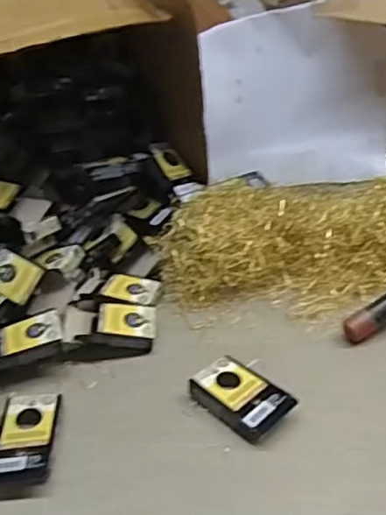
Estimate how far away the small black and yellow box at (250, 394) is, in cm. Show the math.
Edge pixels: (202, 369), (275, 425)
Real size ~ 9.0 cm
Apparent size = sqrt((275 - 202)**2 + (425 - 369)**2) = 92 px
Focal length ~ 600 px
Distance = focal length * real size / apparent size = 600 * 9.0 / 92 = 58.7 cm
